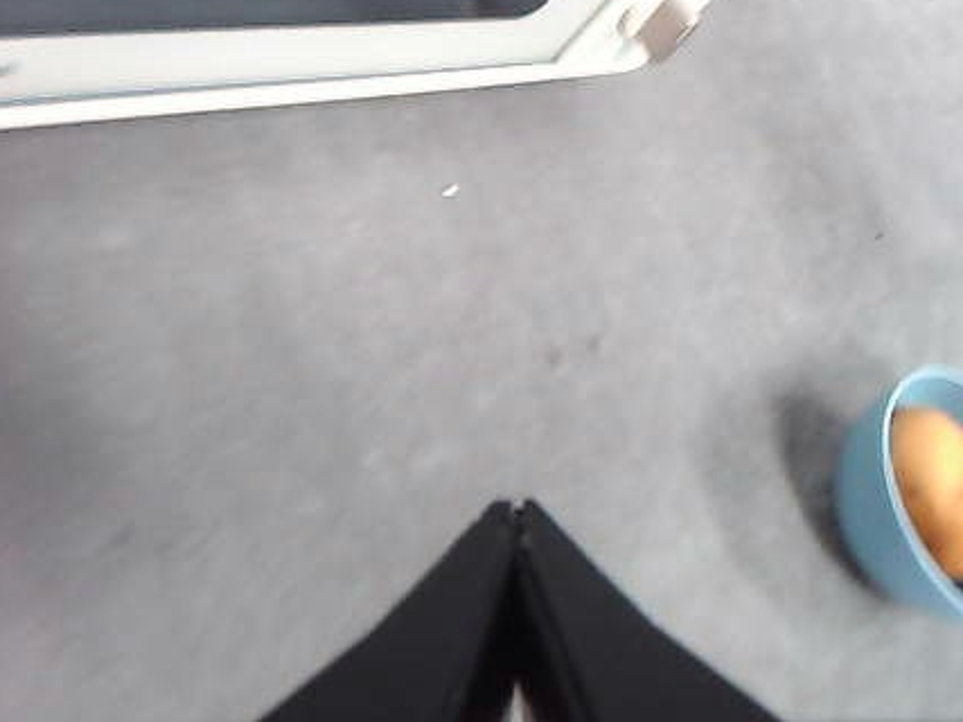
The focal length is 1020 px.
Is the robot's tool lined up with the oven at [228, 37], allowing 5.1 cm of error? Answer in JSON.
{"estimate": false}
left/right distance from the fingertips to the potato at [959, 492]
[cm] Answer in JSON. Use signs: + is right.
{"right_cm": 19.8}
Is the gripper currently to the right of the bowl at [869, 488], so that it must move left? Answer in JSON.
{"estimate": false}
